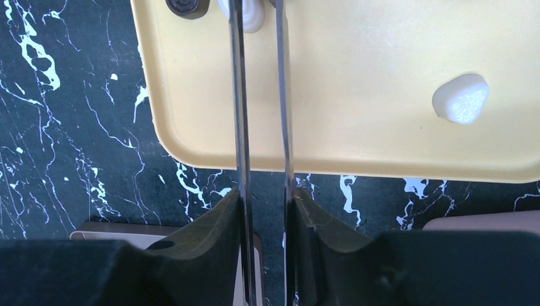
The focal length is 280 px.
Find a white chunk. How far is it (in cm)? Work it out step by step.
Location: (460, 97)
Endpoints: (449, 119), (471, 74)
Size in the image = sqrt((471 - 449)**2 + (119 - 74)**2) = 50 px
True size ~ 3.3 cm
Distance from the camera = focal length * true size / size in the image = 280 * 3.3 / 50 = 18.5 cm
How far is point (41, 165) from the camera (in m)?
0.268
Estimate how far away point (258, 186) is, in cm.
24.7
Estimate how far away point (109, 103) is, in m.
0.231
